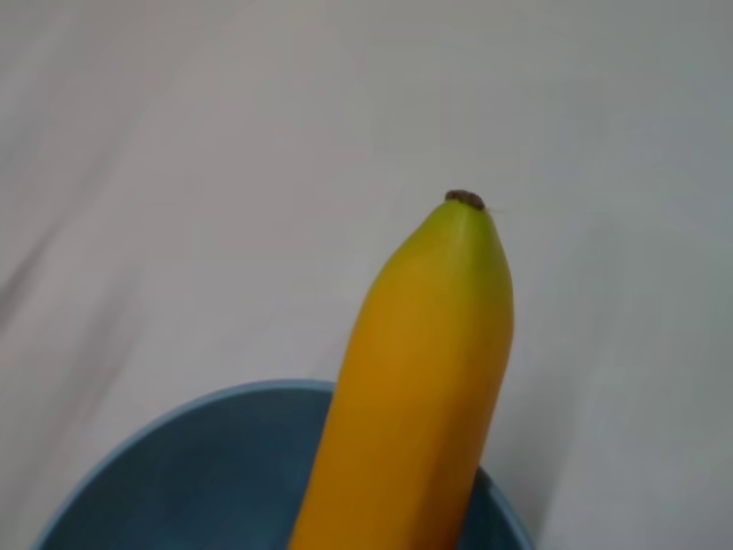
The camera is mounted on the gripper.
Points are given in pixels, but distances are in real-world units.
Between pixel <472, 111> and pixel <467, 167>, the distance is 35 mm.
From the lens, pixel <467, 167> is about 340 mm away.
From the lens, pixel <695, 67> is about 330 mm away.
